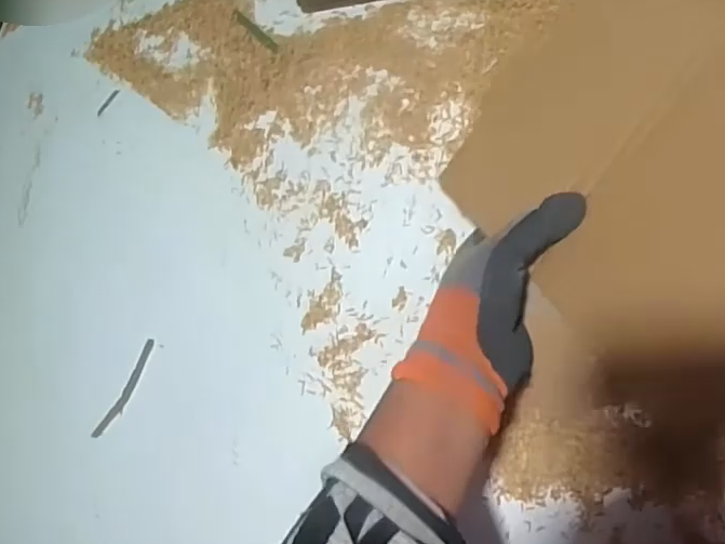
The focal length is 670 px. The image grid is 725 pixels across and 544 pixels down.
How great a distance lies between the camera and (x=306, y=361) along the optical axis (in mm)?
532

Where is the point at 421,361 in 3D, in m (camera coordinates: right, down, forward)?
(0.031, 0.048, 0.357)

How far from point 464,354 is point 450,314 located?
23 millimetres

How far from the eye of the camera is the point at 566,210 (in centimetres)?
37.1

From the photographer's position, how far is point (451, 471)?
0.339 m

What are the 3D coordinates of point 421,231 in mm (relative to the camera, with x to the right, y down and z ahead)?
(46, -32, 521)

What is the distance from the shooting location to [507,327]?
14.26 inches

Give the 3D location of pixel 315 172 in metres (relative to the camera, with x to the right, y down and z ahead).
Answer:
(-0.044, -0.084, 0.579)

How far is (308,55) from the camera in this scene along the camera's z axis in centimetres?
62.1

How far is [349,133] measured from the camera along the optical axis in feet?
1.886

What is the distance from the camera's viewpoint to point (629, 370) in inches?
13.37

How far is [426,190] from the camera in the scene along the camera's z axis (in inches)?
20.83

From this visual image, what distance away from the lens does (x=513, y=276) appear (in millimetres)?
361
